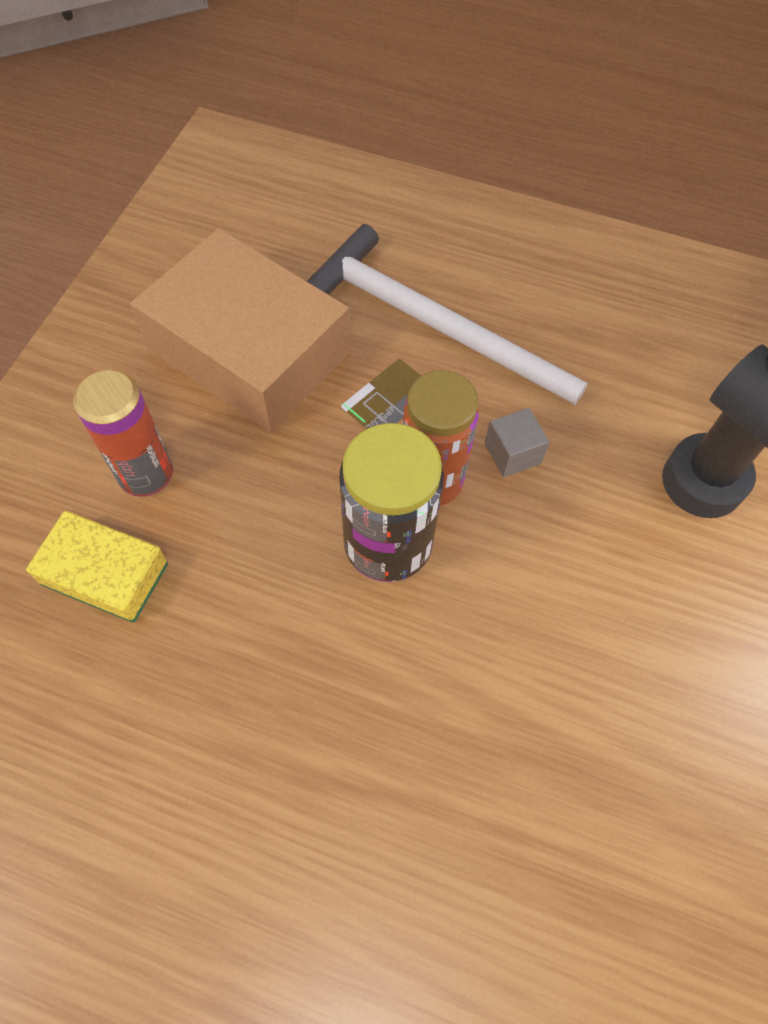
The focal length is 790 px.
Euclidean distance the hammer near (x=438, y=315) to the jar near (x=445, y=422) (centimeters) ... 23.7
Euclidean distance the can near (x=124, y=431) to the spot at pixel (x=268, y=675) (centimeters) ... 23.7
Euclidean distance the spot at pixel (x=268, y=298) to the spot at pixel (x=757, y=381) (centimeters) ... 44.5
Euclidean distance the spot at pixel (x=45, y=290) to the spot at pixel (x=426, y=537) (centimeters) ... 141.9
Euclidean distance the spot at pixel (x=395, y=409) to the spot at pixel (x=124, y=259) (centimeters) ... 36.0
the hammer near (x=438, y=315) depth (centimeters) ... 82.5
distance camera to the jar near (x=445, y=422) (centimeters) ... 62.9
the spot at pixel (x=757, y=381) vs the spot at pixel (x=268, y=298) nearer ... spot at pixel (x=757, y=381)
